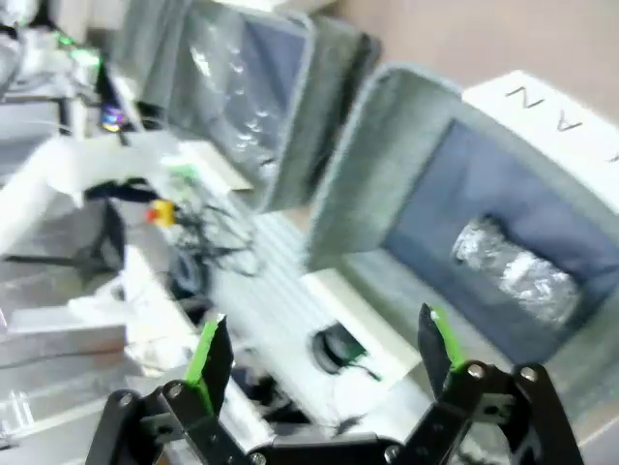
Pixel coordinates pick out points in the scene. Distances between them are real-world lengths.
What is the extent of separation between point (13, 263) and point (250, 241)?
12.537 feet

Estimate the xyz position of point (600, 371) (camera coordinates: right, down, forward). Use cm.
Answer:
(22.7, 10.3, 19.2)

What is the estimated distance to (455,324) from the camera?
1.088 ft

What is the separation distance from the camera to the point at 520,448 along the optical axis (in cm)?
7.6

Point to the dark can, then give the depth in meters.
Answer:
(516,272), 0.250 meters

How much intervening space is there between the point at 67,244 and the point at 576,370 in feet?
14.795

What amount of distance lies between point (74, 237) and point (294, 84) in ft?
14.040

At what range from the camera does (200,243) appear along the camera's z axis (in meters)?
0.934

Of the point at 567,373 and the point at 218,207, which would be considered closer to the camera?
the point at 567,373

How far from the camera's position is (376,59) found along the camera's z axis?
1.125ft

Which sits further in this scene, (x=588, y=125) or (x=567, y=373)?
(x=567, y=373)

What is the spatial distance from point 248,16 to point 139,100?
236 mm

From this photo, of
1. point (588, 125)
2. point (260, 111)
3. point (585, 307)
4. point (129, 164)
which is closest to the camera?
point (588, 125)

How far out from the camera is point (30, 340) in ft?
7.332

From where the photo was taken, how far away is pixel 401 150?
1.062 feet

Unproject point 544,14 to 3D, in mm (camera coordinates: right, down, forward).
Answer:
(210, -201, 216)

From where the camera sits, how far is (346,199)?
340 millimetres

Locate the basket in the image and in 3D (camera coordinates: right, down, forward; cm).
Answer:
(387, 173), at (7.7, -6.5, 33.9)

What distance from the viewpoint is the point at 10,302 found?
2.598 meters
